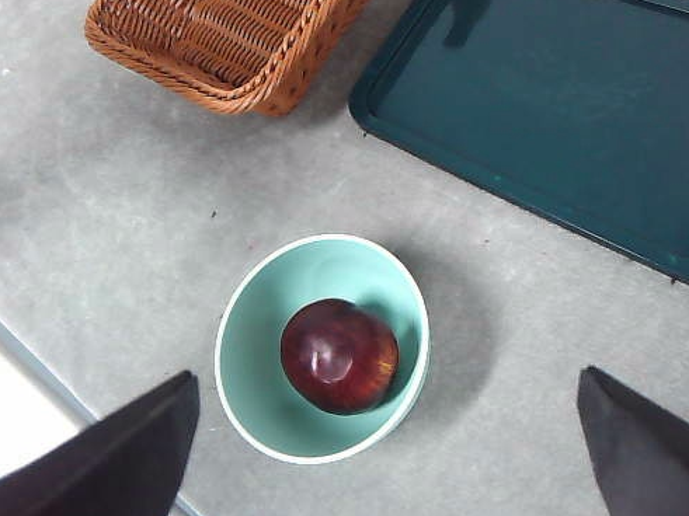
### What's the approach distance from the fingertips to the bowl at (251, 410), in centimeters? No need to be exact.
19cm

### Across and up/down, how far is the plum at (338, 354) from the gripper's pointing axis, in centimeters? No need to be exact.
left by 3cm and down by 10cm

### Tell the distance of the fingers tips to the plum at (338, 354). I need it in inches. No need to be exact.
8in

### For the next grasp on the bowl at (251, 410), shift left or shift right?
left

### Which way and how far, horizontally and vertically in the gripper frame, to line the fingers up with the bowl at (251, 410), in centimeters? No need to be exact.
left by 8cm and down by 14cm

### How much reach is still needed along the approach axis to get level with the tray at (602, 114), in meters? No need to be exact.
0.28m

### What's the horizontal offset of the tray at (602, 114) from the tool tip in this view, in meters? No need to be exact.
right by 0.13m

